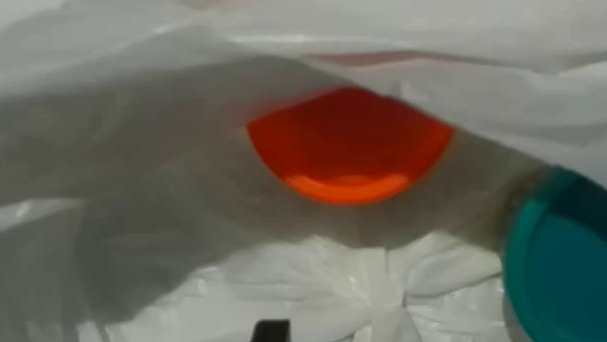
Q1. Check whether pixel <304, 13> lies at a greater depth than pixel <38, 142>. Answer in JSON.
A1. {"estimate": false}

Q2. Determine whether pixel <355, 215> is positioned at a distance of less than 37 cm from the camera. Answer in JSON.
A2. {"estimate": true}

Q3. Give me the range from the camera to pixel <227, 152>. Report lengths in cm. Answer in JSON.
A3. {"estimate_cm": 22.9}

